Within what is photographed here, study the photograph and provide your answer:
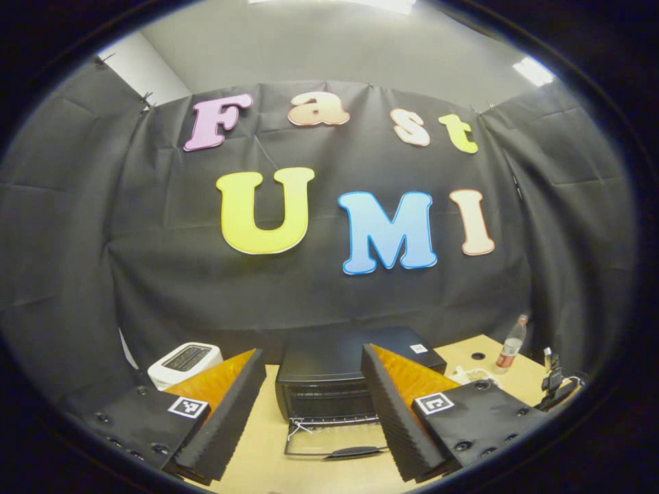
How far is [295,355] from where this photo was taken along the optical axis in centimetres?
44.0

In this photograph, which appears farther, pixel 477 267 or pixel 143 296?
pixel 477 267

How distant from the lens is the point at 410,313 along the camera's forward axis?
747 millimetres

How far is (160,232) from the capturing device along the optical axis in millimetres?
628

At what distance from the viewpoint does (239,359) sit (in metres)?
0.117

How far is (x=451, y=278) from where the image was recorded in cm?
76.2

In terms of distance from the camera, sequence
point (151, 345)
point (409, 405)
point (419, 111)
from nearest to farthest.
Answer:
1. point (409, 405)
2. point (151, 345)
3. point (419, 111)

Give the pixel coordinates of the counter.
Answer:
[266, 459]

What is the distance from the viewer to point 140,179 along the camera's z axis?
59.9 cm

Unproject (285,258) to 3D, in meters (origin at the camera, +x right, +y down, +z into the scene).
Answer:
(-0.143, 0.042, 0.710)

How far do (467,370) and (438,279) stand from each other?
1.350 ft

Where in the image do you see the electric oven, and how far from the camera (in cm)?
(348, 378), 33.9 cm

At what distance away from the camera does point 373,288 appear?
74.5 cm

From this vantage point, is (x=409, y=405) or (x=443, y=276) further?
(x=443, y=276)

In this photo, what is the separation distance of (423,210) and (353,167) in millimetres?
318

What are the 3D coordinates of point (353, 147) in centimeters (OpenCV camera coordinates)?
(9.8, -42.8, 75.5)

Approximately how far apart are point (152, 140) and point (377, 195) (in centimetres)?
100.6

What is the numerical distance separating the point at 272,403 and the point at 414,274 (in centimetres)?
67.5

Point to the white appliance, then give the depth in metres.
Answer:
(185,362), 0.387 metres

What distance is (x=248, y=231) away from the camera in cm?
69.4

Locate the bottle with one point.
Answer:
[511,344]
